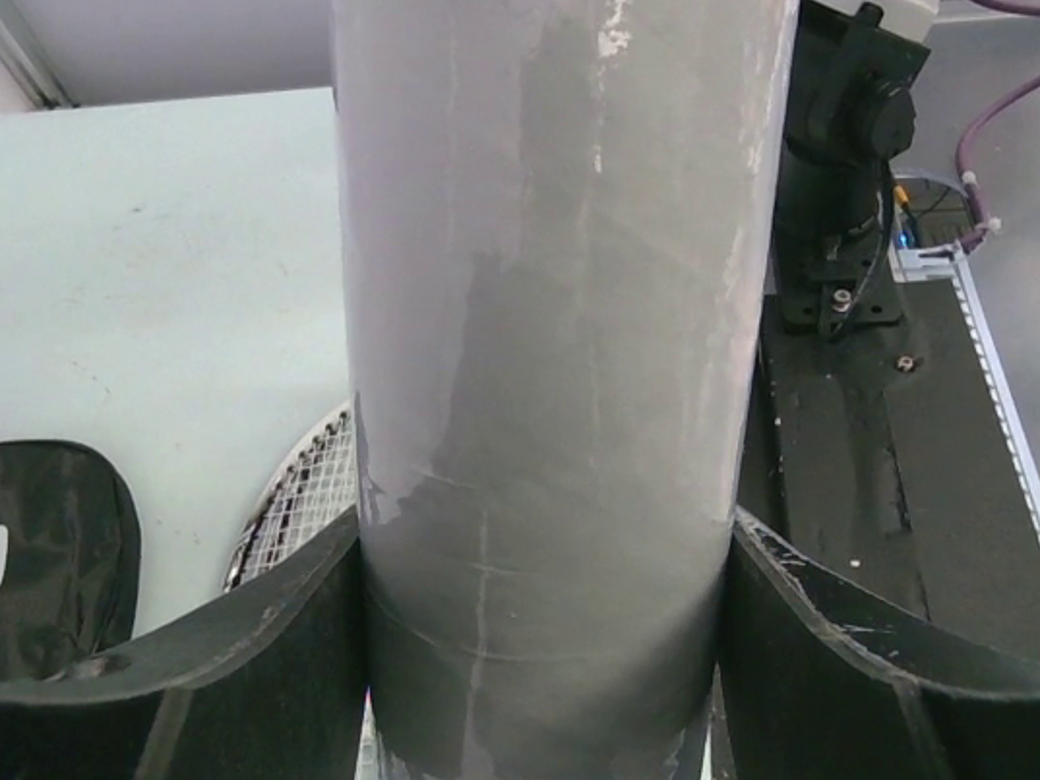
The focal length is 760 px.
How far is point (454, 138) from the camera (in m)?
0.08
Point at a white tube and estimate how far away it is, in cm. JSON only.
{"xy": [558, 324], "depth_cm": 8.7}
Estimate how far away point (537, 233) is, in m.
0.08
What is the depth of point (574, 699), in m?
0.10
